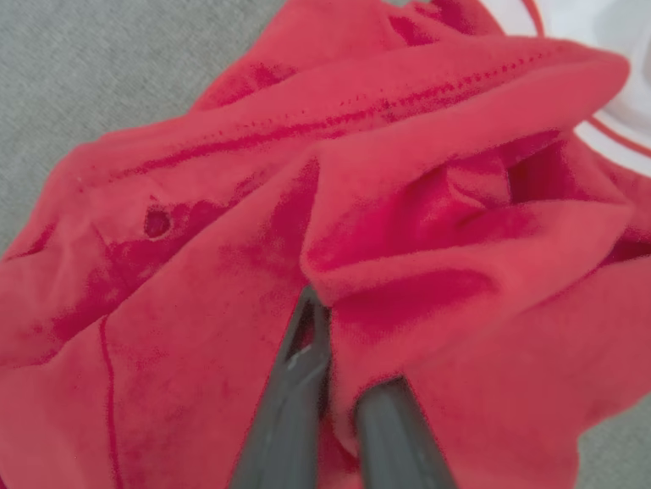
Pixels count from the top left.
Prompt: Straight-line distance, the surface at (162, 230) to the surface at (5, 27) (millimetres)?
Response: ~126 mm

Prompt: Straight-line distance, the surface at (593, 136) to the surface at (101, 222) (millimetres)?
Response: ~176 mm

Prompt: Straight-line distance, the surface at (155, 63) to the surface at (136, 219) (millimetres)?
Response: ~67 mm

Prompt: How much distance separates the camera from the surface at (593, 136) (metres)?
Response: ~0.148 m

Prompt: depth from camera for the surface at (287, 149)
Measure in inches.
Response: ~5.1 in

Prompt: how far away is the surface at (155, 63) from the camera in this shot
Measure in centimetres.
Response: ~16.0 cm

